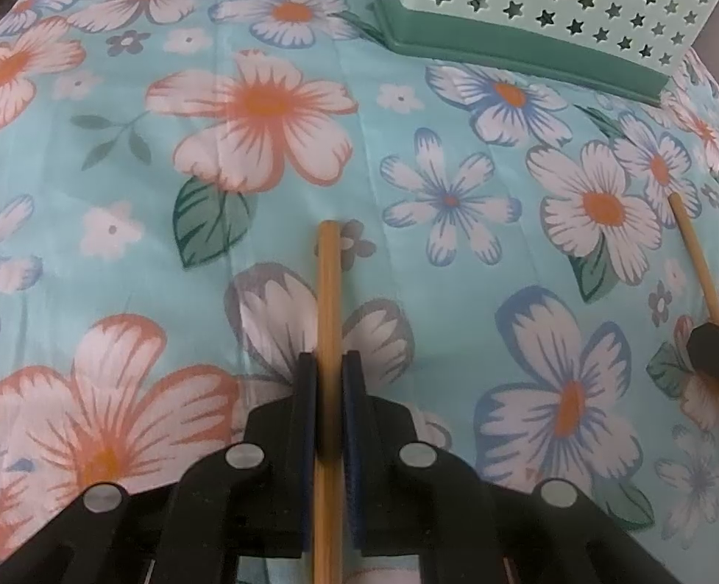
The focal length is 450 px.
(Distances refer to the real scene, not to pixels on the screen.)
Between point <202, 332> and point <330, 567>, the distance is 6.5 centimeters.
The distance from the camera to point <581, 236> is 15.3 centimeters.
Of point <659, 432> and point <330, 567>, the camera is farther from point <659, 432>.
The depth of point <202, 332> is 10.7 centimeters.
